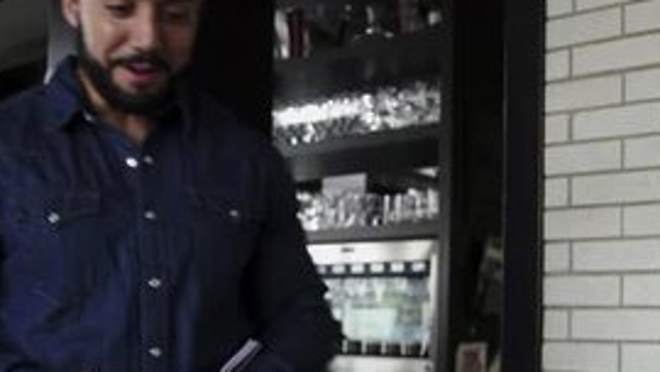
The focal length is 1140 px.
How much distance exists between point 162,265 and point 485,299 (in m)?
3.60

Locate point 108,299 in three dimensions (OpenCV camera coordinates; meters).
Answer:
(-0.37, 0.19, 1.85)

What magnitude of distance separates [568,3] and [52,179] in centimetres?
140

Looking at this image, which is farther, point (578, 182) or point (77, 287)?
point (578, 182)

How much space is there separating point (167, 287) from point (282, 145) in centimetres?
426

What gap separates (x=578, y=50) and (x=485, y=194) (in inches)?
106

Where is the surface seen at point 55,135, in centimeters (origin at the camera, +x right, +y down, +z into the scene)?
(-47, -9, 194)

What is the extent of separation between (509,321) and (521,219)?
0.81 ft

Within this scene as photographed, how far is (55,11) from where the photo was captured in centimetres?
396

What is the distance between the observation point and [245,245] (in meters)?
2.00

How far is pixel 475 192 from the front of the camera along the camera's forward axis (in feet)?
17.4

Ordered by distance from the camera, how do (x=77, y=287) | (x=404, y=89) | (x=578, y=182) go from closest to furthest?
(x=77, y=287) < (x=578, y=182) < (x=404, y=89)

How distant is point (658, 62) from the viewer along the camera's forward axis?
8.50ft

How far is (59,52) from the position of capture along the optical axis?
3798 millimetres

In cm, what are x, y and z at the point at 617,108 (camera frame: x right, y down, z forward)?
(64, -17, 264)

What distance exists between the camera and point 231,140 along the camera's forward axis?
2.06 m

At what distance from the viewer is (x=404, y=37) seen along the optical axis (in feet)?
17.9

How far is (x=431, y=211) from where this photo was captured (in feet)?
18.0

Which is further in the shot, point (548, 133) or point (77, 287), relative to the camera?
point (548, 133)

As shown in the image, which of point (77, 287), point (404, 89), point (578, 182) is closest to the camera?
point (77, 287)

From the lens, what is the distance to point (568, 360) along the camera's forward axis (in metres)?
2.65

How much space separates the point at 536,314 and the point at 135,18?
4.26 feet
